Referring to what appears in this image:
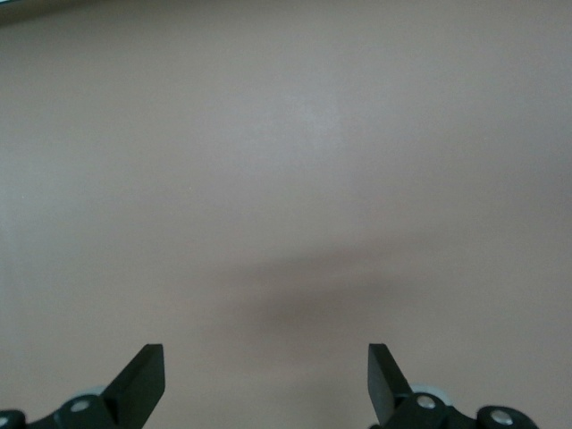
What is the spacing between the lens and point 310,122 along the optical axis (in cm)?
56.3

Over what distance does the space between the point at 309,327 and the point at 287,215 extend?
20.0cm

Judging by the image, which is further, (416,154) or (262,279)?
(262,279)

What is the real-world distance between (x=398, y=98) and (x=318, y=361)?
464mm

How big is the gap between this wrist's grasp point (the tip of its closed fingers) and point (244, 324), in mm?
469

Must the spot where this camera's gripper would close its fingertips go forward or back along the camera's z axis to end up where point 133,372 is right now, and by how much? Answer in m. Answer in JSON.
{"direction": "back", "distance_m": 0.039}

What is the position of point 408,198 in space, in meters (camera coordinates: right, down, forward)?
(0.197, -0.032, 0.568)

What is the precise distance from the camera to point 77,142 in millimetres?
591

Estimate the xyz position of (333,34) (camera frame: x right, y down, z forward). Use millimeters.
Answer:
(71, -291, 544)

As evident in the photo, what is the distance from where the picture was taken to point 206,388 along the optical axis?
62.9 centimetres

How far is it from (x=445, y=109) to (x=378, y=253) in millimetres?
254

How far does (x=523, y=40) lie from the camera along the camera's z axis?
52.8 cm

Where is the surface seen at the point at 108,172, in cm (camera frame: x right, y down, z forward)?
(-31.1, -7.8, 59.4)

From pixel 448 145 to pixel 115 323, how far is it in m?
0.654

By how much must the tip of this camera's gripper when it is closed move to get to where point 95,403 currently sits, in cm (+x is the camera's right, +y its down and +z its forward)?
(-4.9, -0.5, -5.9)

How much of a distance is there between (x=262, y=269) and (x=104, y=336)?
12.68 inches

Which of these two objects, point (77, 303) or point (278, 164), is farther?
point (77, 303)

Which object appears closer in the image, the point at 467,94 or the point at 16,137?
the point at 467,94

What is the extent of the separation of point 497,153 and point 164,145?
0.545 meters

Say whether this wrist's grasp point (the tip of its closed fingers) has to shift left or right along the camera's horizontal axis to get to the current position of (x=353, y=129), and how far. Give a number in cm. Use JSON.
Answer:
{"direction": "right", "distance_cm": 11.5}

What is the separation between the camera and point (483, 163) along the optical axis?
55.3 centimetres

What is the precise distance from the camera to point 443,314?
1.921ft

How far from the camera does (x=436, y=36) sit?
53.5 cm

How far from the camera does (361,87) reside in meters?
0.551

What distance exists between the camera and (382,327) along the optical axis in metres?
0.596
